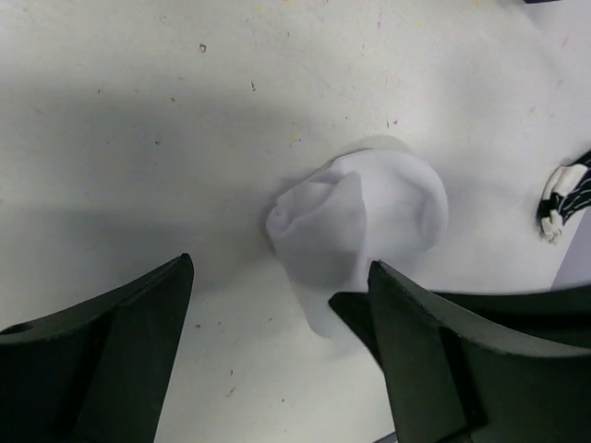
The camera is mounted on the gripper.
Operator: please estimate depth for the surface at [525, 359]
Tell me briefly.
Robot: Somewhere near 5 cm.
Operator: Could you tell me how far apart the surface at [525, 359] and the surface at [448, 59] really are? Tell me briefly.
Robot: Looks like 22 cm.
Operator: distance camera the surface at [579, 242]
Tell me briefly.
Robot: Roughly 55 cm.
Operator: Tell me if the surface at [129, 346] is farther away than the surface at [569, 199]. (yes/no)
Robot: no
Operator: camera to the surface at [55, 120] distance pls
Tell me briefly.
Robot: Its depth is about 12 cm.
